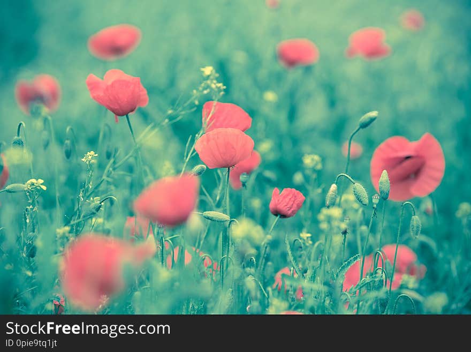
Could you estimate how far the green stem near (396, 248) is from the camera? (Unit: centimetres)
51.9 cm.
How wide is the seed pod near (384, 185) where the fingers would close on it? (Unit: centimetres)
0.9 cm.
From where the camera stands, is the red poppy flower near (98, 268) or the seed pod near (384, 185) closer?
The red poppy flower.
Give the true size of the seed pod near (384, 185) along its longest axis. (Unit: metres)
0.022 m.
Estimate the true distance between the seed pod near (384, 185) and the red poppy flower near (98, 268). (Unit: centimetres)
21.8 cm.
